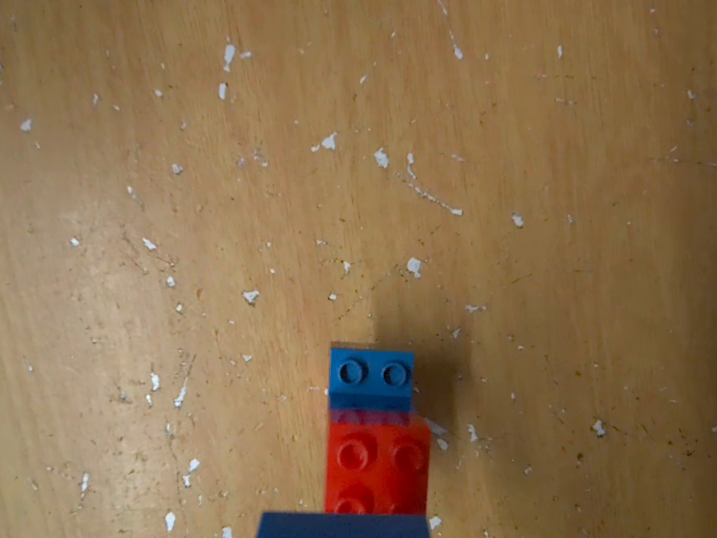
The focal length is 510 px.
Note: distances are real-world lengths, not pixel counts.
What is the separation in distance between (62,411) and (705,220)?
1.044 feet

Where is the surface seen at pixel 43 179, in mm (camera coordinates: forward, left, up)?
(236, 149, 38)

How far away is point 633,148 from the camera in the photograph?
0.253m

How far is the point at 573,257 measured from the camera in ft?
0.824

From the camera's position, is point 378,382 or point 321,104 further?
point 321,104

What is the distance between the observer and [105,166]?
0.781ft

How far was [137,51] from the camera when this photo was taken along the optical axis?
0.784 ft

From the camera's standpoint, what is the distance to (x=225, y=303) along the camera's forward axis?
0.793 feet

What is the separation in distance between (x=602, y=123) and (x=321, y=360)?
16.5 centimetres

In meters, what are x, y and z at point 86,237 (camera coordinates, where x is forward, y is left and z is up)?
(0.237, 0.129, 0.014)

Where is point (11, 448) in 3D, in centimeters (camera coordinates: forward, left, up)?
(23.5, 17.2, -8.2)

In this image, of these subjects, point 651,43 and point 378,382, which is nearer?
point 378,382

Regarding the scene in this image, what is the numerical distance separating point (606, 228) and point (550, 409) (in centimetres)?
8.3

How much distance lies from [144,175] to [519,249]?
0.587 feet

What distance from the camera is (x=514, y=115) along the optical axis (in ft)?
0.817

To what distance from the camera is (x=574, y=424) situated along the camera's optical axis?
0.826ft

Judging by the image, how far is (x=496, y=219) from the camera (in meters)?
0.249

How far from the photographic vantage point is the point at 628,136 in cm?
25.2

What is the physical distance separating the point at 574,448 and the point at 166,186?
0.229m

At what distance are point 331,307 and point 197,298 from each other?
64 millimetres

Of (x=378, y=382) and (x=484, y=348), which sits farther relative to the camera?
(x=484, y=348)
